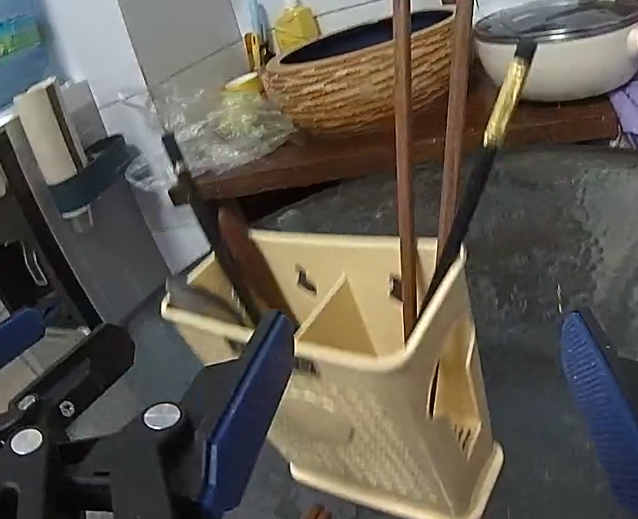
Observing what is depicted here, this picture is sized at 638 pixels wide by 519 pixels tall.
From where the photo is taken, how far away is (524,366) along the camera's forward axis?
32.8 centimetres

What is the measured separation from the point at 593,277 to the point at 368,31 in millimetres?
798

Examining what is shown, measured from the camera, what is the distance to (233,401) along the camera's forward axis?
8.9 cm

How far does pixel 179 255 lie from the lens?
3.684 feet

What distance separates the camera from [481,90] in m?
0.82

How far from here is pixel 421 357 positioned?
17.4cm

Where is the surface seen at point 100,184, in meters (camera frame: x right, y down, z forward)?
(-0.409, -0.123, 0.861)

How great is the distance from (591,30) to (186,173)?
579 millimetres

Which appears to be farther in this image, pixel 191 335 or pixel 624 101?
pixel 624 101

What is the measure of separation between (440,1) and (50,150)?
2.786 feet

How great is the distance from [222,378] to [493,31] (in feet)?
2.35

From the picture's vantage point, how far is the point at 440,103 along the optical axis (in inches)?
31.22

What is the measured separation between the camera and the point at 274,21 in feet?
3.70

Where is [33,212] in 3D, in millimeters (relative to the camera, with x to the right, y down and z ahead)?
(-529, -62, 810)

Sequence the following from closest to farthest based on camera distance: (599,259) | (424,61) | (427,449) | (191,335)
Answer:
(427,449) < (191,335) < (599,259) < (424,61)

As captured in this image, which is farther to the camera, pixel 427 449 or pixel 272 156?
pixel 272 156

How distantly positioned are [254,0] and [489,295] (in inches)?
38.56

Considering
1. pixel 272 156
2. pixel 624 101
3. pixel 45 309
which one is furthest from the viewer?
pixel 45 309

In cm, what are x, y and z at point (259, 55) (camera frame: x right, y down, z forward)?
(-15.7, -47.5, 112.6)

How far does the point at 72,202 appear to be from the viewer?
2.707 feet

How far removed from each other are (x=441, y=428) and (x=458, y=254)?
0.08m

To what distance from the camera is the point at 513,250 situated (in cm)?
43.9

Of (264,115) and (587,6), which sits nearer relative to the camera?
(587,6)
